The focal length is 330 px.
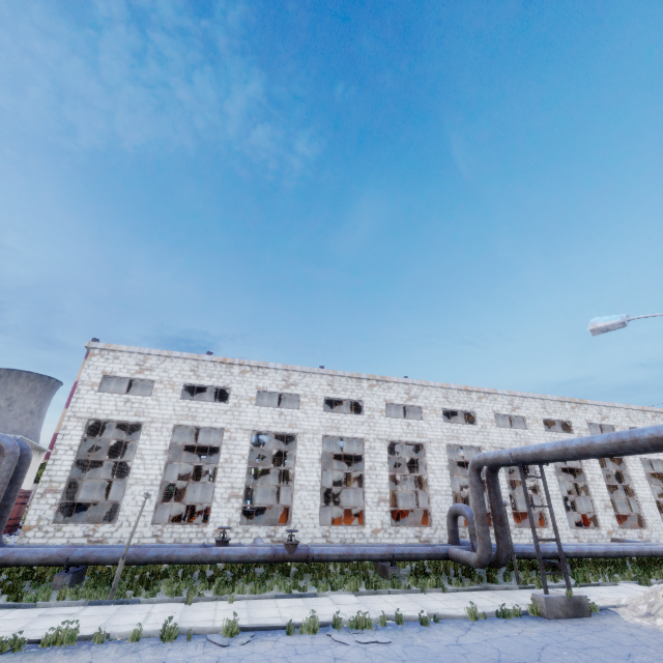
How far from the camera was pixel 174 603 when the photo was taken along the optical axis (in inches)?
443

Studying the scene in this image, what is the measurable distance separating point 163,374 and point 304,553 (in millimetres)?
13070

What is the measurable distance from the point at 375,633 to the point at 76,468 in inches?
769

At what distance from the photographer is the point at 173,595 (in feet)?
38.0

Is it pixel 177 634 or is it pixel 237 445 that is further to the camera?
pixel 237 445

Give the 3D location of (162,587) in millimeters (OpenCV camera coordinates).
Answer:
(-6558, 9928, 12836)

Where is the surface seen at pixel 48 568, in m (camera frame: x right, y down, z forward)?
(-12.26, 10.24, 14.34)

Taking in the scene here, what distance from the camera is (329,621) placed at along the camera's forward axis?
31.8ft

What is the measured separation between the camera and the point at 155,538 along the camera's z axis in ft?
56.1

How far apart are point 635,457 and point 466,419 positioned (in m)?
13.1

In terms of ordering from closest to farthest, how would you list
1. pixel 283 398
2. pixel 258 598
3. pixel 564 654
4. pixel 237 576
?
pixel 564 654
pixel 258 598
pixel 237 576
pixel 283 398

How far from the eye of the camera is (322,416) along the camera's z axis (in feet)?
72.2

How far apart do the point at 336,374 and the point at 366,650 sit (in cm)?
1578

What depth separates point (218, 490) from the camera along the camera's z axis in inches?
736

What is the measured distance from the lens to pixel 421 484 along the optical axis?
40.2 metres

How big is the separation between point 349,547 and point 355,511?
8.30 metres

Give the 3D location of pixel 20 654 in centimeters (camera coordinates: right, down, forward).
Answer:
(-709, 735, 755)

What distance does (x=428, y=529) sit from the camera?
68.0ft

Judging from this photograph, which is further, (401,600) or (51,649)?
(401,600)

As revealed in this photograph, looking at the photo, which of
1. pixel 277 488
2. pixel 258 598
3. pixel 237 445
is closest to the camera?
pixel 258 598

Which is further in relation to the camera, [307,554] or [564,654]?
[307,554]

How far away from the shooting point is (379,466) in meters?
21.6

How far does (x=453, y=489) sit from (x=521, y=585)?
28.7m
